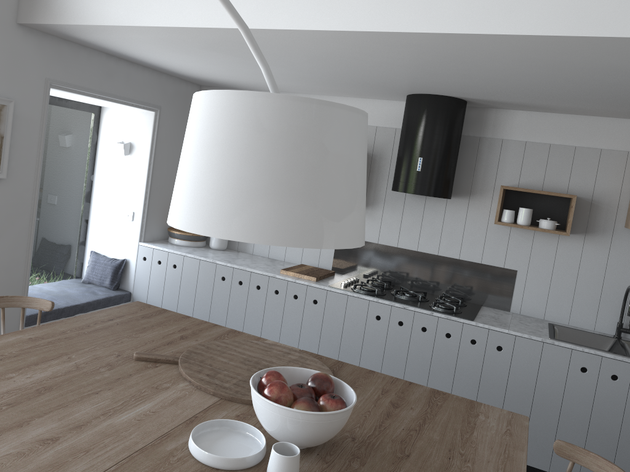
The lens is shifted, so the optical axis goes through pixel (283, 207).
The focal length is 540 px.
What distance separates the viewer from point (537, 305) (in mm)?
3733

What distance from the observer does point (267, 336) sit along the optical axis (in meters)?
3.99

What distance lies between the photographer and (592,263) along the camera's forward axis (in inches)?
141

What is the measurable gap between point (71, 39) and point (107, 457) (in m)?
2.84

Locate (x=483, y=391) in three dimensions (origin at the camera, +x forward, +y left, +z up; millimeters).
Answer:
(3350, -1234, -1141)

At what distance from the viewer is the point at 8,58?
125 inches

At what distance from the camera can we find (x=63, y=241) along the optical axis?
14.9 ft

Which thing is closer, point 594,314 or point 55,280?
point 594,314

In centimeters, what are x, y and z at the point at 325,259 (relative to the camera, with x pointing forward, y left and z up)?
(440, -34, -42)

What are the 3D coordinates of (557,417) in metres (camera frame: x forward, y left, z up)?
(3.18, -1.60, -1.23)

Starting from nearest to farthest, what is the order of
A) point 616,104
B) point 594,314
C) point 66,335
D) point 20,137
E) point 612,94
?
point 66,335, point 612,94, point 616,104, point 20,137, point 594,314

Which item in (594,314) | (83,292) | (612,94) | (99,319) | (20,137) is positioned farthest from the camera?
(83,292)

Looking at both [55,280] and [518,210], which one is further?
[55,280]

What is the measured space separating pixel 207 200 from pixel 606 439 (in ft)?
10.2

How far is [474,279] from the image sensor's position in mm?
3906

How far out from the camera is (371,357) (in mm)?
3653

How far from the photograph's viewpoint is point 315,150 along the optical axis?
1051mm

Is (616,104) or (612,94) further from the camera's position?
(616,104)

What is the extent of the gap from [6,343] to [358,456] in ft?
4.42

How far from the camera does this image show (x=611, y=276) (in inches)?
139

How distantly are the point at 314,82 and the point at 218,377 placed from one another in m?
2.42

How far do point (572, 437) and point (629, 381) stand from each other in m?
0.46

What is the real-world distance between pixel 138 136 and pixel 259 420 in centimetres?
338
